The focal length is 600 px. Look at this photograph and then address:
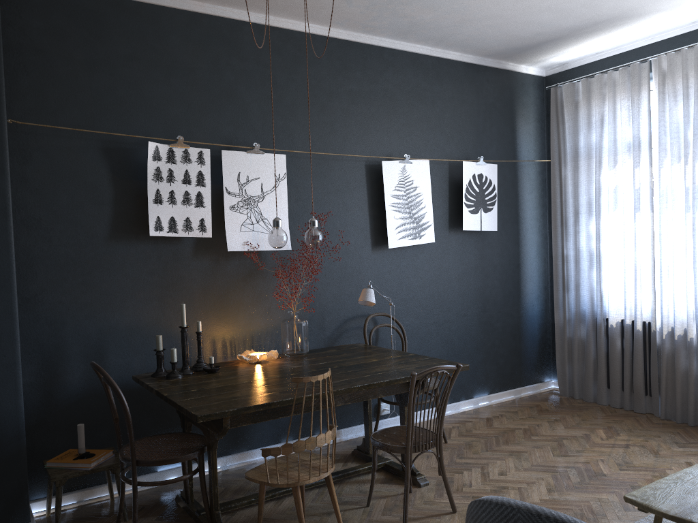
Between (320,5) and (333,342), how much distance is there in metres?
2.31

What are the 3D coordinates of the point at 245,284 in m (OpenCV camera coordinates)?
(-0.69, 0.09, 4.04)

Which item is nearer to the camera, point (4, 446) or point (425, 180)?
point (4, 446)

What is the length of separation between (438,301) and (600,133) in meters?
1.93

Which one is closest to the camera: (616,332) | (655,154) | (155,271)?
(155,271)

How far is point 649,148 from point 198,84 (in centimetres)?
339

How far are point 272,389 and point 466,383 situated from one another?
2569 mm

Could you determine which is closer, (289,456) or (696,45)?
(289,456)

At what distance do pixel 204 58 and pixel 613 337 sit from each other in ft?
12.5

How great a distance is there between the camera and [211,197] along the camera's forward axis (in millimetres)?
3903

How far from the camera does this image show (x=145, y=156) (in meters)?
3.67

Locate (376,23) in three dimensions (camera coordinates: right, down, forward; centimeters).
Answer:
(20, -176, 429)

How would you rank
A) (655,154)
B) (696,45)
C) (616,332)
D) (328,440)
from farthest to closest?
(616,332), (655,154), (696,45), (328,440)

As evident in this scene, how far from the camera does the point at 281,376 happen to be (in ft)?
10.9

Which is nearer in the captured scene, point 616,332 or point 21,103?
point 21,103

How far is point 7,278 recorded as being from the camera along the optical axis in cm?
302

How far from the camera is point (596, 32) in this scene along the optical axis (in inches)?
183

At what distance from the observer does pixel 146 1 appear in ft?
12.0

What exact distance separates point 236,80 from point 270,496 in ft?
8.55

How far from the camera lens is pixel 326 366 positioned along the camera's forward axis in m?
3.55

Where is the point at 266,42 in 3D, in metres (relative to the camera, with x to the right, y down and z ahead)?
(-0.56, -1.55, 4.10)

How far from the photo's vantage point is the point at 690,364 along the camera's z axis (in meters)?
4.45

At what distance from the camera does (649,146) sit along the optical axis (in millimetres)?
4649
